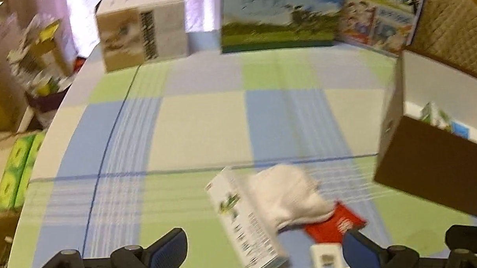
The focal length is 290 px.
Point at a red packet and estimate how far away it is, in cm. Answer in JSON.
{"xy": [334, 226], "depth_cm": 31.4}
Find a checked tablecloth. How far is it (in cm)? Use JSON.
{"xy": [203, 116], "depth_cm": 45.7}
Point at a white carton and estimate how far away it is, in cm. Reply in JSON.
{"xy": [248, 222], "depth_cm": 29.3}
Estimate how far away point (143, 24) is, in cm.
48.9
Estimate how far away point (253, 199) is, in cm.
32.7
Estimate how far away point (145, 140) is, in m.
0.412
